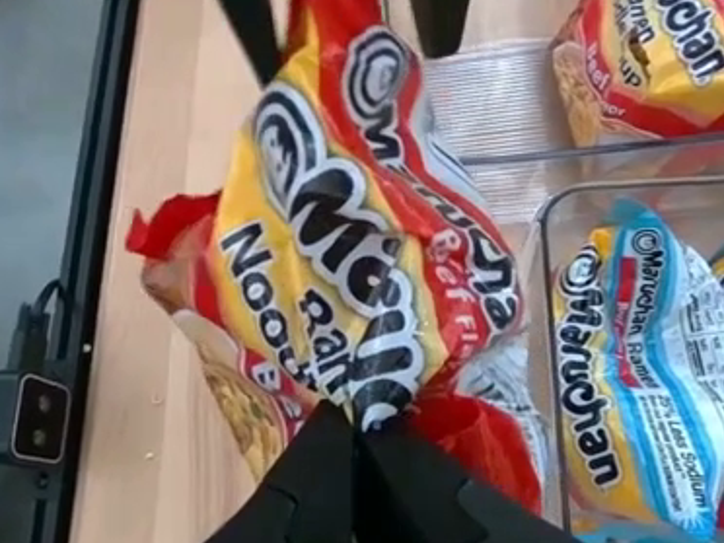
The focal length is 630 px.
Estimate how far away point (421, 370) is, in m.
0.094
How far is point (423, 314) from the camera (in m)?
0.095
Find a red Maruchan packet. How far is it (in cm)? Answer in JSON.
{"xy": [347, 228], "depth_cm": 9.6}
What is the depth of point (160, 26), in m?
0.443
